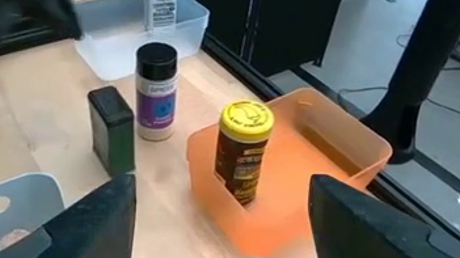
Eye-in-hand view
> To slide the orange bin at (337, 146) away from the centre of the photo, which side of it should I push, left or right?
Left
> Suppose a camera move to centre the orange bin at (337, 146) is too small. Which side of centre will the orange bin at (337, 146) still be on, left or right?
Right
